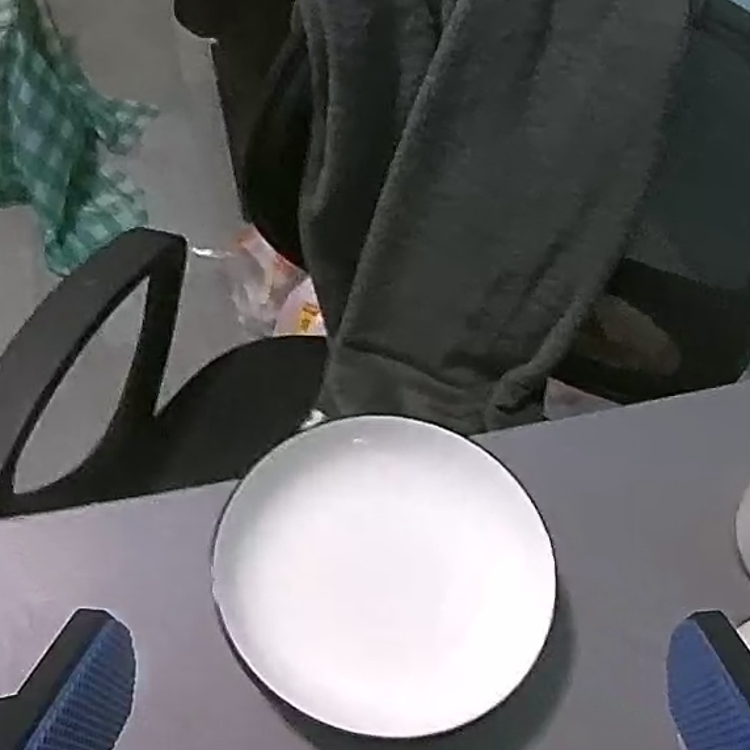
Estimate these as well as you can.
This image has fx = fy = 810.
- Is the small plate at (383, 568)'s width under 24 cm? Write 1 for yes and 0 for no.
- 1
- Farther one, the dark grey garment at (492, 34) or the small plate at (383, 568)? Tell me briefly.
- The dark grey garment is deeper.
